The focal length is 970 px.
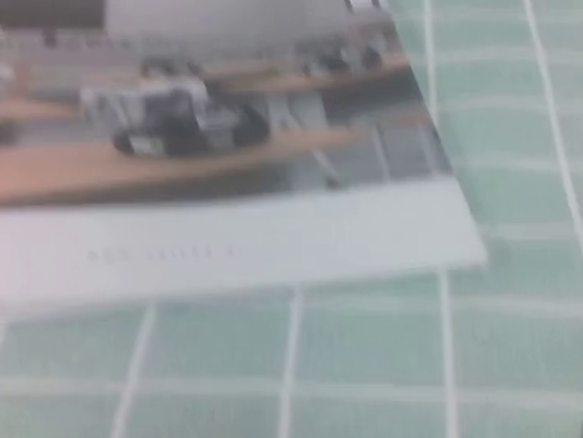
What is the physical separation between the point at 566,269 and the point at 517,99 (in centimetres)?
10.2

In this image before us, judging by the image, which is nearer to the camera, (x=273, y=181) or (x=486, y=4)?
(x=273, y=181)

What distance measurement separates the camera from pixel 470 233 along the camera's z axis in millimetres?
334

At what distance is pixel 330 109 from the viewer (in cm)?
39.3

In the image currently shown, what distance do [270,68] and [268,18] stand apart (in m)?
0.044

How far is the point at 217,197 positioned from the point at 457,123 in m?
0.105

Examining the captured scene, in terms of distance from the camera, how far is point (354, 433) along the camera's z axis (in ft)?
0.900

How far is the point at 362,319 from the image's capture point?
1.010 ft

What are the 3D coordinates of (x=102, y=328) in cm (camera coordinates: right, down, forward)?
(-6.0, 3.5, 30.9)

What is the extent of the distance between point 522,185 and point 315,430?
0.133 meters

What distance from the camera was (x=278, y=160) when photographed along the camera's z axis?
36.7 cm

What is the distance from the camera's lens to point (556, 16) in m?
0.452

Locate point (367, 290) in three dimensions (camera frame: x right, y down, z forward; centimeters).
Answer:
(2.5, 2.3, 31.8)

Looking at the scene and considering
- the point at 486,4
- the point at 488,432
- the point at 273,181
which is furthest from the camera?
the point at 486,4

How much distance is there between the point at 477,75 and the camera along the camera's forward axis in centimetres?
41.6

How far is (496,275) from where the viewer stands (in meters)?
0.321

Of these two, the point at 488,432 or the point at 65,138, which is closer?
the point at 488,432

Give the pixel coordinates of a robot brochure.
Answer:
(162, 136)
